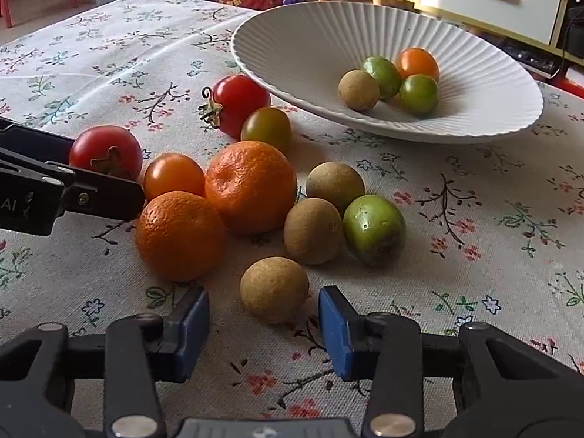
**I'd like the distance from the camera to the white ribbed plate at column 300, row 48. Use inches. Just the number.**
11.9

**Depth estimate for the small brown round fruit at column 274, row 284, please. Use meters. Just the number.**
0.146

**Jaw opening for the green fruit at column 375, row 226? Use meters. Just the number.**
0.029

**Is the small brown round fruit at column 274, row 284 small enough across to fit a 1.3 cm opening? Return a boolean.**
false

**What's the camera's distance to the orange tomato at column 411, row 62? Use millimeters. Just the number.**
278

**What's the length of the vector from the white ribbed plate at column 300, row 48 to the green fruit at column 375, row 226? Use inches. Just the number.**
7.1

